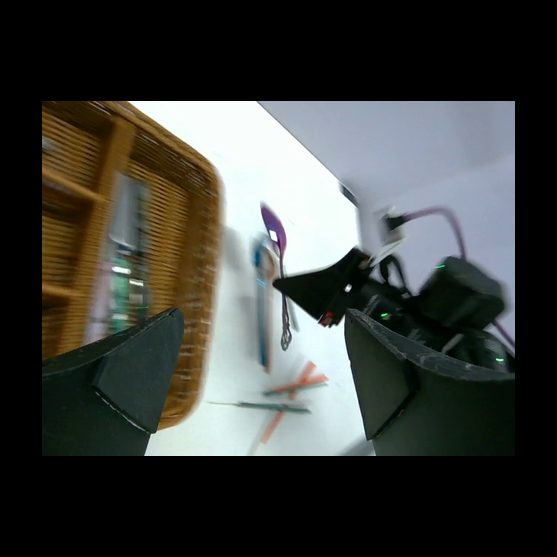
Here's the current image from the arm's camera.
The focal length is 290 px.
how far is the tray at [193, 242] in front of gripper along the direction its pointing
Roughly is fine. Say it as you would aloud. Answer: one hundred seventy-seven millimetres
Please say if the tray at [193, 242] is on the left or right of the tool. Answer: left
